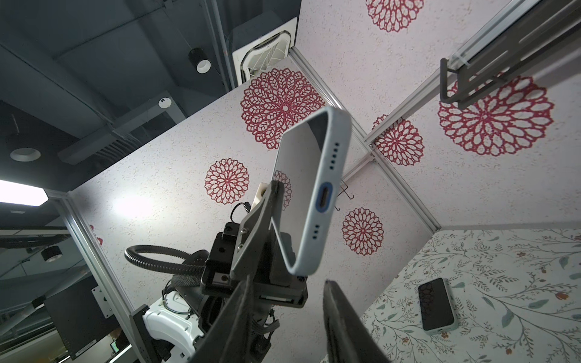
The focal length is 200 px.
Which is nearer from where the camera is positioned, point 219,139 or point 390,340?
point 390,340

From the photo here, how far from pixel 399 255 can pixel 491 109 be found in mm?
546

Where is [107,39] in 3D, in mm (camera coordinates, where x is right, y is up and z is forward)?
(-1934, 1373, 2162)

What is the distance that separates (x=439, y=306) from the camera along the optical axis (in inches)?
19.01

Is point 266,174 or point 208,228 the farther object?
point 266,174

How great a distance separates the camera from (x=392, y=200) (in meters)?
0.850

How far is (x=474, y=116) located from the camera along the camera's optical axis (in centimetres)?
51.3

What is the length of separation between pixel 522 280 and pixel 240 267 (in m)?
0.585

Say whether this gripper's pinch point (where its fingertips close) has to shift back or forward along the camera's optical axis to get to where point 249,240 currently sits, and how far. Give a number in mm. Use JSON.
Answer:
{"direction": "forward", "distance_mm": 82}

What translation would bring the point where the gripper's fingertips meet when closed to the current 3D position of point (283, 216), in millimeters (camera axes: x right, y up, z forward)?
(-3, 23, 53)

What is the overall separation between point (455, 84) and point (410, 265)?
54.6 centimetres

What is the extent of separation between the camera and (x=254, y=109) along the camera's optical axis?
87.7 centimetres

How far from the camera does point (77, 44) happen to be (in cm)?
204.1

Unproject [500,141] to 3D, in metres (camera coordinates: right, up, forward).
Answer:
(0.517, 0.081, 0.495)

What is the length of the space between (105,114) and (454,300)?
3.279 meters

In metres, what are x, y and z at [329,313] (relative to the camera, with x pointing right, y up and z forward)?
(0.016, -0.049, 0.078)

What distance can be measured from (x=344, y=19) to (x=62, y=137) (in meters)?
3.108

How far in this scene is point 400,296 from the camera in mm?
617

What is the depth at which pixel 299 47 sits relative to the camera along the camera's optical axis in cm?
93.0

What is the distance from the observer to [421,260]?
0.685 meters

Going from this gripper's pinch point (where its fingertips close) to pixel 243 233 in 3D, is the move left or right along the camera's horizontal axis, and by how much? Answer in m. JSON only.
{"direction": "left", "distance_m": 0.044}

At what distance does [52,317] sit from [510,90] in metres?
1.386

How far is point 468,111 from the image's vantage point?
51.7cm

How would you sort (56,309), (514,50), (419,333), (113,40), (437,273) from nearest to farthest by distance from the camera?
(514,50), (419,333), (437,273), (56,309), (113,40)

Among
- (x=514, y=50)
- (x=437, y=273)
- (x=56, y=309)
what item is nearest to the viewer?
(x=514, y=50)

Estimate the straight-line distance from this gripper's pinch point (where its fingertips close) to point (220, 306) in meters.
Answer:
0.183

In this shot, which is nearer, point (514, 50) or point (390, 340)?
point (514, 50)
